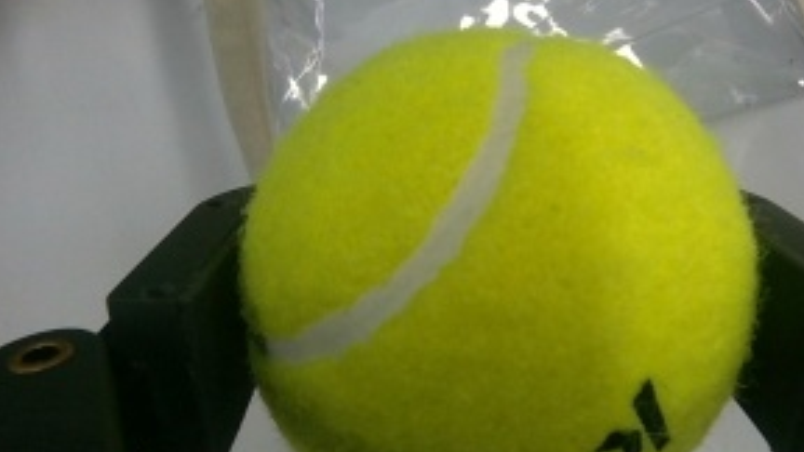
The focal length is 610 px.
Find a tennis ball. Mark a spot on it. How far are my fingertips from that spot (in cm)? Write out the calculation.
Where the fingertips would meet: at (482, 283), depth: about 11.2 cm
Tennis ball: at (495, 280), depth: about 6.3 cm
Ahead = object depth - fingertip depth = 6.3 - 11.2 = -4.9 cm
Right of the fingertips: about -0.3 cm
Down from the fingertips: about -0.4 cm
Straight-line distance = sqrt(ahead^2 + right^2 + down^2) = sqrt((-4.9)^2 + (-0.3)^2 + (-0.4)^2) = 4.9 cm
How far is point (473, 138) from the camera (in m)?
0.067
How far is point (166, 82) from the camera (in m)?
0.281
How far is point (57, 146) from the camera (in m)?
0.279
